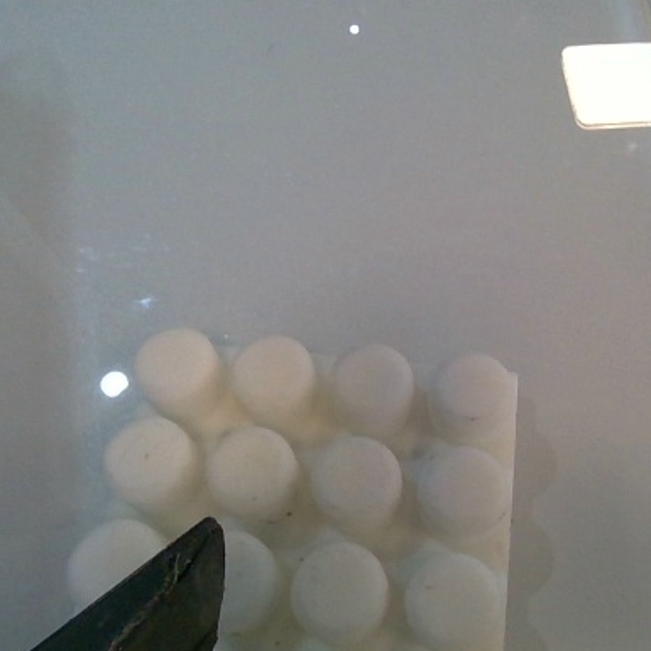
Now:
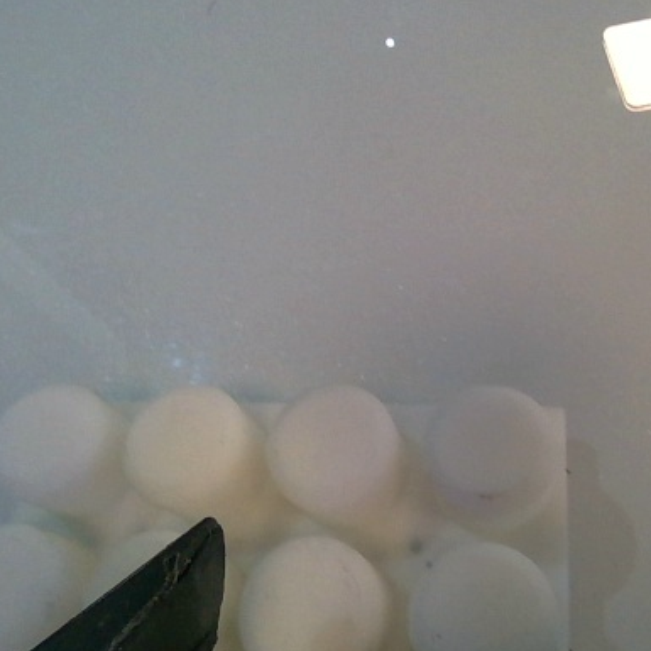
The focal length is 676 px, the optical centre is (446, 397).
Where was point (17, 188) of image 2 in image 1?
[117, 175]
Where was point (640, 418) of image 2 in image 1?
[566, 386]
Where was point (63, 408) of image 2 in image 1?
[184, 344]
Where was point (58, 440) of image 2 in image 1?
[181, 365]
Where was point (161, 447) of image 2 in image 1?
[259, 375]
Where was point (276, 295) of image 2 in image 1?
[322, 279]
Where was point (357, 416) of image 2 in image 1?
[389, 366]
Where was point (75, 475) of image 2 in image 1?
[192, 390]
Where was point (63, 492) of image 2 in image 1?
[183, 400]
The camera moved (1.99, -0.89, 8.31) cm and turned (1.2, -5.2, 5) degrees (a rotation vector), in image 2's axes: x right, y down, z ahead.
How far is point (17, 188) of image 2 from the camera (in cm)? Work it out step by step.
Match in image 1: (117, 175)
Lens distortion: small
Corrected for the turn = (117, 175) rotated by (-1.2, 5.2, -5) degrees = (175, 224)
Disparity in x = 175 − 17 = 158 px
Pixels from centre = 175 − 446 = -271 px
Depth = (focal length × move right − pixels from centre × move ahead) ÷ disparity = (676 × 1.99 − (-271) × 8.31) ÷ 158 = (1345.24 − (-2252.01)) ÷ 158 = 3597.25 ÷ 158 = 22.8 cm
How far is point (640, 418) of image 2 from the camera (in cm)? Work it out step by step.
Match in image 1: (566, 386)
Lens distortion: small
Corrected for the turn = (566, 386) rotated by (-1.2, 5.2, -5) degrees = (630, 387)
Disparity in y = 387 − 418 = -31 px
Pixels from centre = 387 − 397 = -10 px
Depth = (focal length × move down − pixels from centre × move ahead) ÷ disparity = (676 × (-0.89) − (-10) × 8.31) ÷ (-31) = (-601.64 − (-83.1)) ÷ (-31) = -518.54 ÷ (-31) = 16.7 cm
